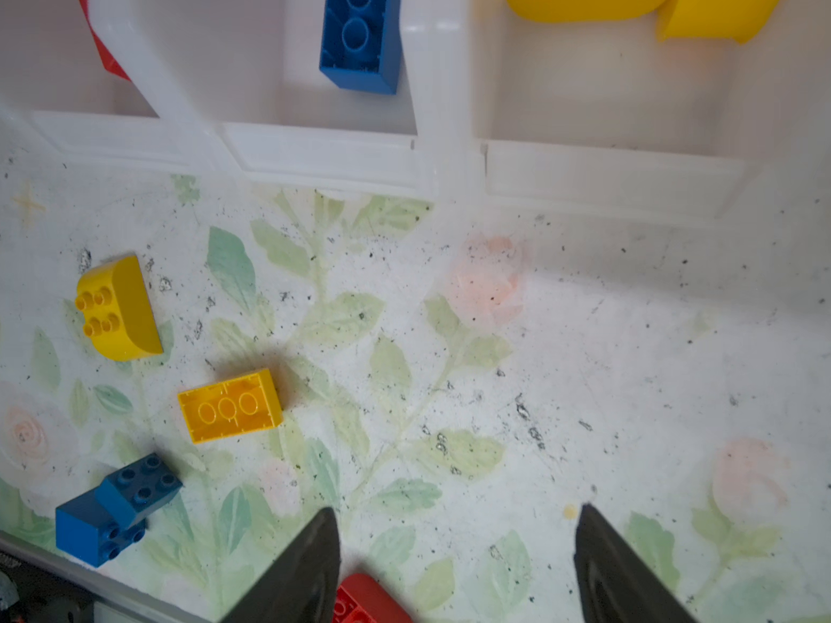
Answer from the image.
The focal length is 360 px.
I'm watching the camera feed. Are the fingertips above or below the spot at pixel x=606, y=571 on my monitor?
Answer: Above
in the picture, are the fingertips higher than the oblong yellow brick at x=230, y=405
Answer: No
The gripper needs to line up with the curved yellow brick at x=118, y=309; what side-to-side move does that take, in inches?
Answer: Left 8.3 inches
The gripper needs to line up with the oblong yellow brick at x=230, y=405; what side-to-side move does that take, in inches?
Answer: Left 5.3 inches
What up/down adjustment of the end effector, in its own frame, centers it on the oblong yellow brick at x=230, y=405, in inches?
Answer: Down 2.1 inches
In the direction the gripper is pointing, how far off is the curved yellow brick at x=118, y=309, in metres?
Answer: Roughly 0.146 metres
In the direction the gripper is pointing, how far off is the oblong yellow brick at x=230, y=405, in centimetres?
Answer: Roughly 11.2 centimetres
